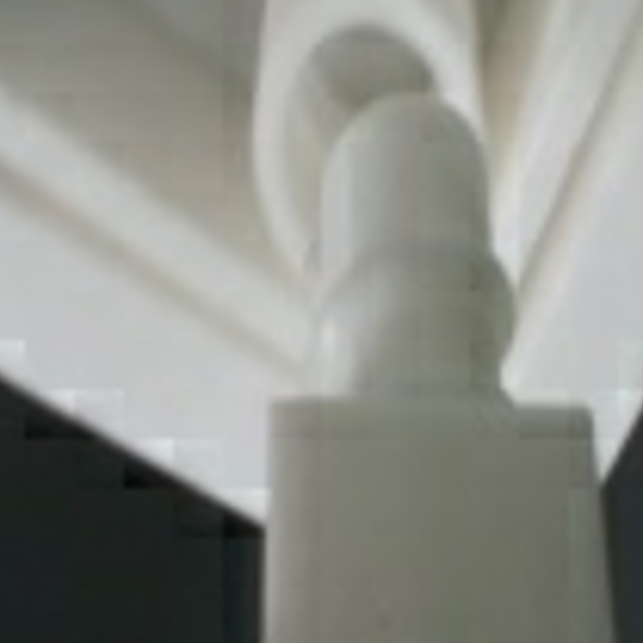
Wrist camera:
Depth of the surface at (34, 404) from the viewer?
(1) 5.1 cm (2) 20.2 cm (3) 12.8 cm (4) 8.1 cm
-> 2
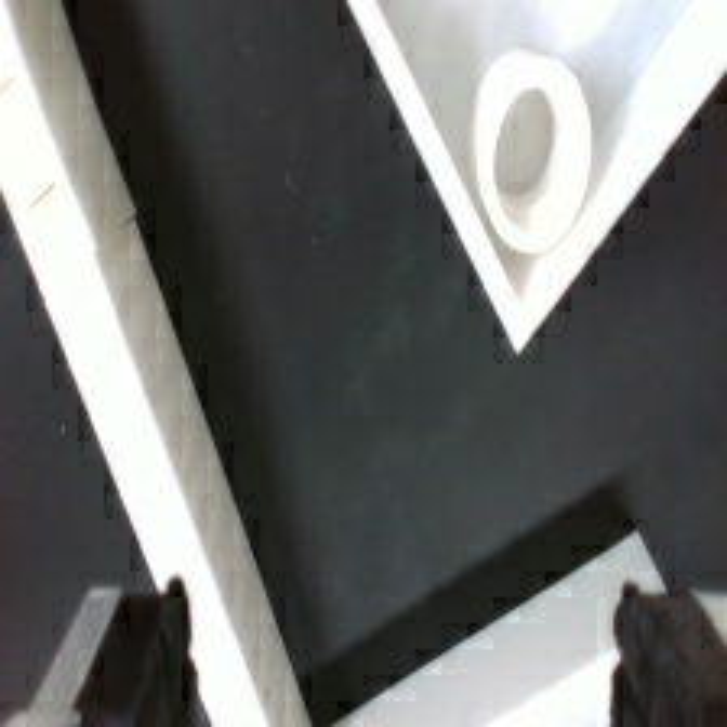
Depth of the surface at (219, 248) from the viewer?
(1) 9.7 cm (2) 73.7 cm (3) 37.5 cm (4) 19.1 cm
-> 4
